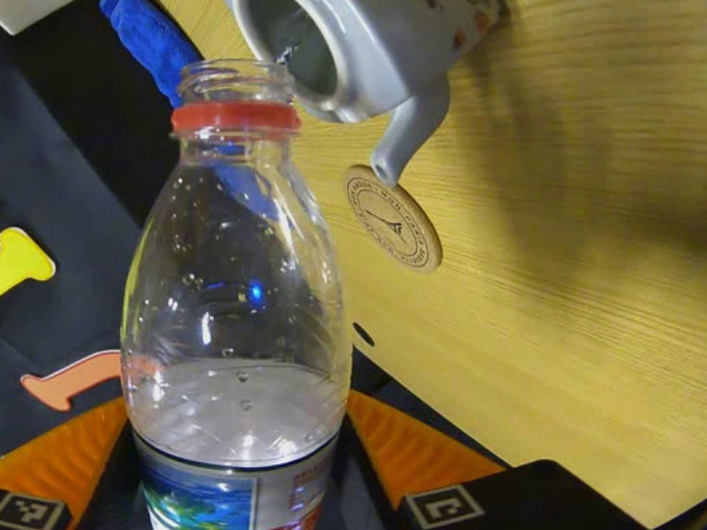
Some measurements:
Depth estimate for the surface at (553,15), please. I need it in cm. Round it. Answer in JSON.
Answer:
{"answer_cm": 9}
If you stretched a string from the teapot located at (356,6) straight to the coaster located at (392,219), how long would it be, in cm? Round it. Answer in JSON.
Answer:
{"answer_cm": 23}
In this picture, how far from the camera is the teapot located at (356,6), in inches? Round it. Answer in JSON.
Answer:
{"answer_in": 3}
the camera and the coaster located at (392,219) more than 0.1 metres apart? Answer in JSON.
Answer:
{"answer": true}
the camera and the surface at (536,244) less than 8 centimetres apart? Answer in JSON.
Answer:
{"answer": false}
